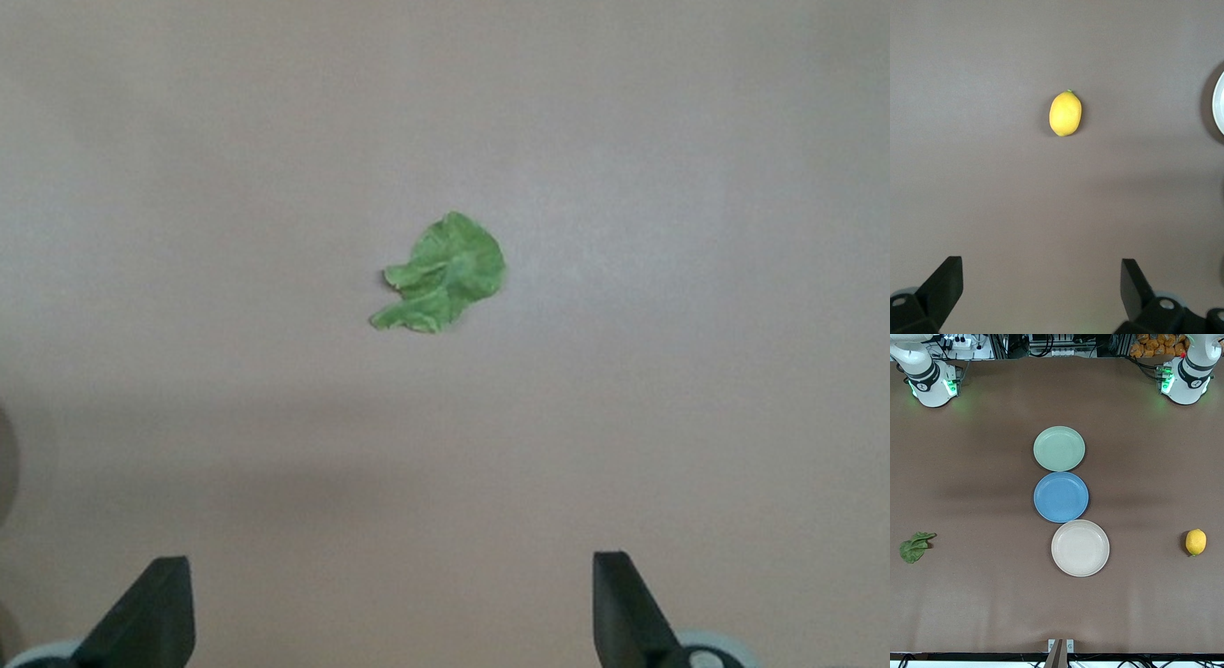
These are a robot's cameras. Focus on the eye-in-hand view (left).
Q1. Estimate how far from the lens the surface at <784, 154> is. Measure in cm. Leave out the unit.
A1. 64.0

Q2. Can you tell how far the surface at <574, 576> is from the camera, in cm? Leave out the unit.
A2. 65.5

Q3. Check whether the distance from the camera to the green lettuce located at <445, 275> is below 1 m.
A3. yes

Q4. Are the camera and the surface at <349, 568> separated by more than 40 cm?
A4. yes

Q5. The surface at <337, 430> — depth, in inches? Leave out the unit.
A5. 25.5

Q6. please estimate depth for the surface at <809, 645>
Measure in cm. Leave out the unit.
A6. 65.9

